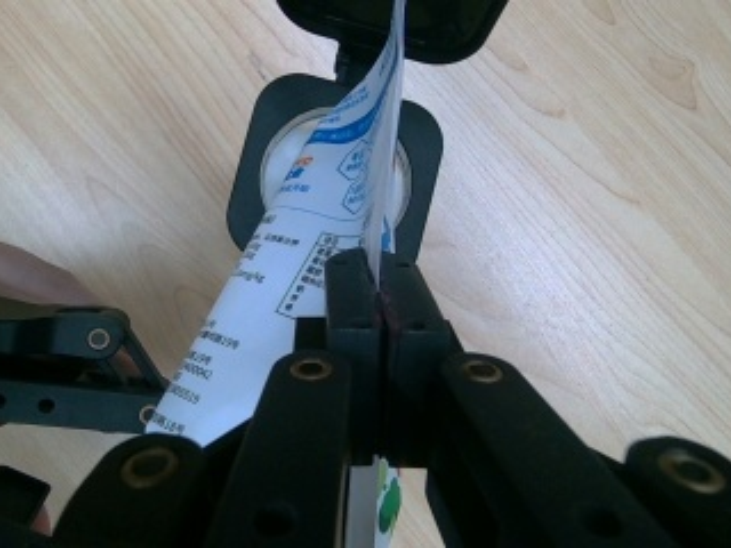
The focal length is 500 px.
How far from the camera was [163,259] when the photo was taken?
0.830 ft

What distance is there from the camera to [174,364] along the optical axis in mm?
253

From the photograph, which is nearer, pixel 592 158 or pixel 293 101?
pixel 293 101

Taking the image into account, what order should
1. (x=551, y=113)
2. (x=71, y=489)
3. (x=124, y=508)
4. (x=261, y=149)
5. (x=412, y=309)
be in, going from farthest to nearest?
1. (x=551, y=113)
2. (x=71, y=489)
3. (x=261, y=149)
4. (x=412, y=309)
5. (x=124, y=508)

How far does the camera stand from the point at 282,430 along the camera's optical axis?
2.39 inches

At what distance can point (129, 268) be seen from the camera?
0.823 ft

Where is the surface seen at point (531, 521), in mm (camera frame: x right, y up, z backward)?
(17, -25, -51)

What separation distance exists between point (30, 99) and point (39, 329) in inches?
8.68

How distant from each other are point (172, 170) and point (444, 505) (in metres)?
0.232

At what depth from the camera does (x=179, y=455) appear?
5.7 centimetres

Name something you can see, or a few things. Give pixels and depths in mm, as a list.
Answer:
- black square-rimmed cup (270, 138): 181 mm

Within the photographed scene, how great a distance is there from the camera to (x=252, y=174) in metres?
0.180

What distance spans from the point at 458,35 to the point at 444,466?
144 millimetres

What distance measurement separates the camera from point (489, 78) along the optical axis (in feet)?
0.913

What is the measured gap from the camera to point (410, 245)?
0.614 ft

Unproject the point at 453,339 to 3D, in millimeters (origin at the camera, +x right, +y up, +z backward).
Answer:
(15, -11, -85)

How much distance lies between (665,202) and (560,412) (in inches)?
5.15

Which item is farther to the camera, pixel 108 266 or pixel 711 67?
pixel 711 67
